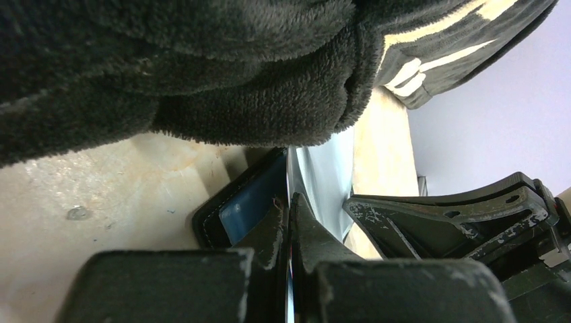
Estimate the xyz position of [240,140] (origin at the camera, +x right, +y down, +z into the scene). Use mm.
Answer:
(-16, -6, 92)

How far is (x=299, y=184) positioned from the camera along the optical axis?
0.574ft

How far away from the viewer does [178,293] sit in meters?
0.031

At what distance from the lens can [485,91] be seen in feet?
1.724

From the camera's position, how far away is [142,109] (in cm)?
8.1

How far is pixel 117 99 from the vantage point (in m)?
0.072

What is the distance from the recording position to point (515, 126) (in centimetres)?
53.1

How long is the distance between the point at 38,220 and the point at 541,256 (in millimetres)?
206

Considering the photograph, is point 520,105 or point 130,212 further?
point 520,105

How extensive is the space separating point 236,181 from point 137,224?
1.98 inches

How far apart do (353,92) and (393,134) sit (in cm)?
35.0

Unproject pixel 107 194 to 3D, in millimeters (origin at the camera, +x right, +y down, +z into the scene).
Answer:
(-56, 10, 89)

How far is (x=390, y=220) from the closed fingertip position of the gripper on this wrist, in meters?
0.101

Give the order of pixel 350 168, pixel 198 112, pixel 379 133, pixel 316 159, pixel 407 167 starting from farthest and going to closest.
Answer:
pixel 407 167 > pixel 379 133 > pixel 350 168 > pixel 316 159 > pixel 198 112

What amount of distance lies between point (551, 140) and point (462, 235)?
0.497 m

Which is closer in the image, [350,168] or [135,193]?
[135,193]

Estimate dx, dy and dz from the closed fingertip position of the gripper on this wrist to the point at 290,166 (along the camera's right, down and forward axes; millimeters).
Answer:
(0, -16, 14)

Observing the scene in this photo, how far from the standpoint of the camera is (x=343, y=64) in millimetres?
93

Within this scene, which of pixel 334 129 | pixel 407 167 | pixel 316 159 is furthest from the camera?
pixel 407 167

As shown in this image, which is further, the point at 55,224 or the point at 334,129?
the point at 334,129

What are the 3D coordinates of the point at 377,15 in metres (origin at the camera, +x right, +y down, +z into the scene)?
(0.028, -0.048, 0.094)

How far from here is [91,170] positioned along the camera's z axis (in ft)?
0.280

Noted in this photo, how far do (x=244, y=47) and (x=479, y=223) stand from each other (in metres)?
0.179

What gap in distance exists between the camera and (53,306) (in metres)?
0.076

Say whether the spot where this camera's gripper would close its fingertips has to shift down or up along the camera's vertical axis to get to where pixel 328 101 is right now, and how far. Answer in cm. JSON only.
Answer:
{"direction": "up", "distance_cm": 3.8}

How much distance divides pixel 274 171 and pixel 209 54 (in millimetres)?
102

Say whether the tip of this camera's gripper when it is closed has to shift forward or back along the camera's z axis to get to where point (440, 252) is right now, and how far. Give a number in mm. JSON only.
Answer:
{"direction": "forward", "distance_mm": 47}
